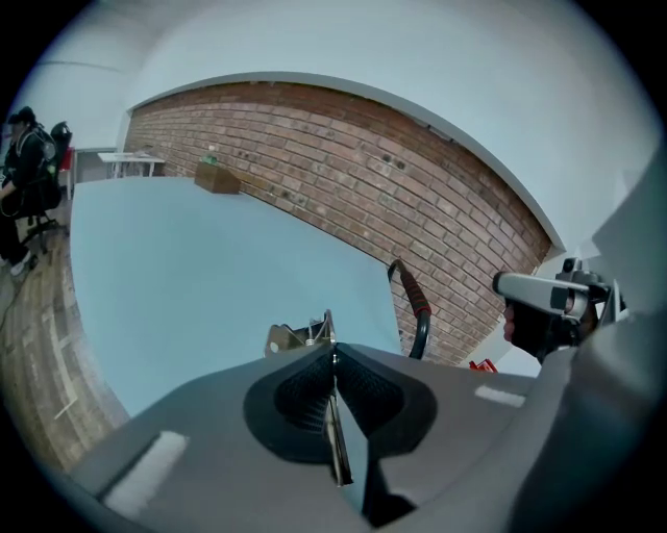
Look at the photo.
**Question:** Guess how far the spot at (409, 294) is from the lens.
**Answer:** Around 354 millimetres.

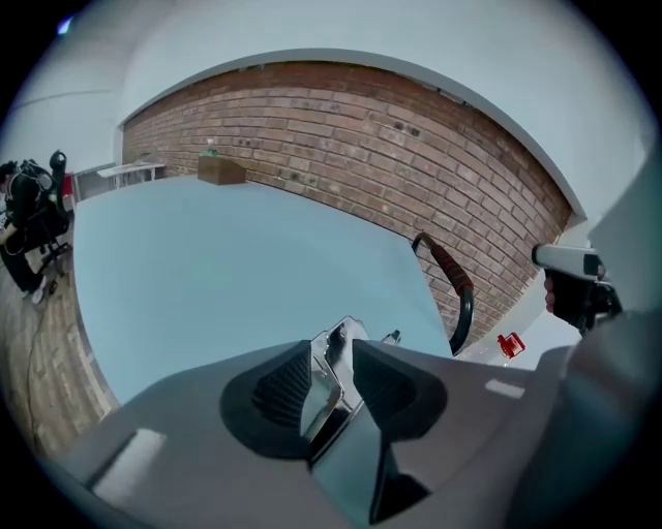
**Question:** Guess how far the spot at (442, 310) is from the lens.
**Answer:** Around 791 millimetres.

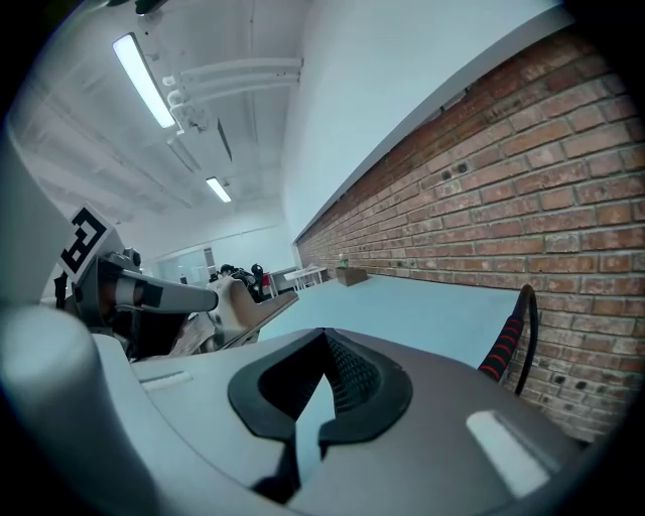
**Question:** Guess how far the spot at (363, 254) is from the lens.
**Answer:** Around 1174 millimetres.

